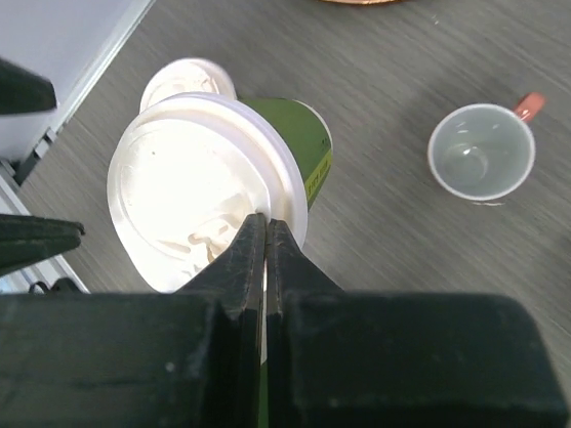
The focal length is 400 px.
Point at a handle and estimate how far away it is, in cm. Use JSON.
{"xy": [530, 105], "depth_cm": 28.7}
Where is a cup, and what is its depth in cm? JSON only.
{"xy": [482, 146], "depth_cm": 33.9}
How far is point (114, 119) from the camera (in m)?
0.489
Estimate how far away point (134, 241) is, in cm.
17.4
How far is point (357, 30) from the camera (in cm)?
40.1
